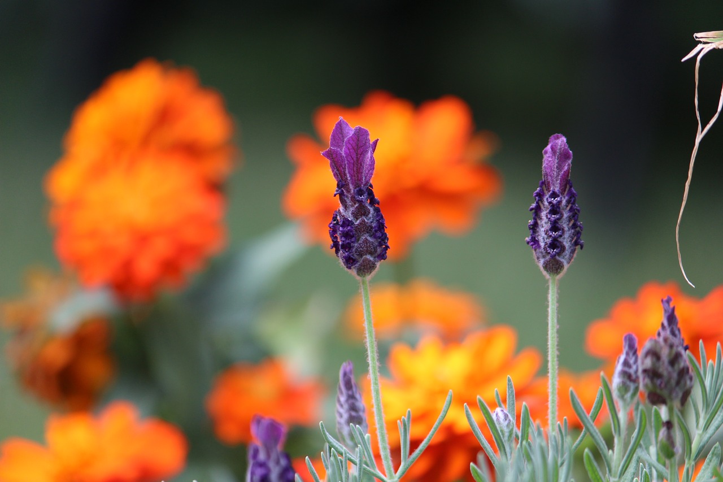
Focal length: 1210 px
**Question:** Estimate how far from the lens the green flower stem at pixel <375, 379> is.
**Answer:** approx. 34.1 cm

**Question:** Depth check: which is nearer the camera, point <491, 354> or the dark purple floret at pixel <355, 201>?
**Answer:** the dark purple floret at pixel <355, 201>

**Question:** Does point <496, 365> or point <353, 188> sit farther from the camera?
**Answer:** point <496, 365>

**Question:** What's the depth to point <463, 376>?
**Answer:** approx. 45.9 cm

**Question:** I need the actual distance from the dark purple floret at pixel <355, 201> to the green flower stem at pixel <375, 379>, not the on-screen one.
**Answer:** approx. 5.0 cm

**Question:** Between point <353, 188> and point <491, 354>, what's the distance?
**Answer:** approx. 15.1 cm

